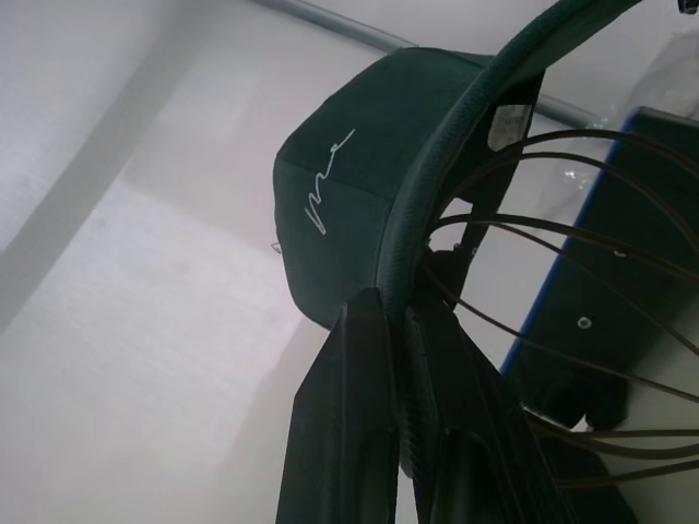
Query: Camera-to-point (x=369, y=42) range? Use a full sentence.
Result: Relative to the camera, point (x=369, y=42) sits at a depth of 0.83m.
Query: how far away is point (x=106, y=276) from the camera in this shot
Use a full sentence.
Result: Along the camera's viewing axis, point (x=106, y=276) is 0.76m out.
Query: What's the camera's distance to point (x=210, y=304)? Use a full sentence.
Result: Point (x=210, y=304) sits 0.75m from the camera.
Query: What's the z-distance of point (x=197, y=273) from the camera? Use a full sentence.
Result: The range from the camera to point (x=197, y=273) is 0.76m.
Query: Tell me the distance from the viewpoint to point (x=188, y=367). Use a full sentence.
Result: Point (x=188, y=367) has a depth from the camera of 0.73m.
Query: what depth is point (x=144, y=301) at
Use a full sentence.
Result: Point (x=144, y=301) appears at a camera distance of 0.75m.
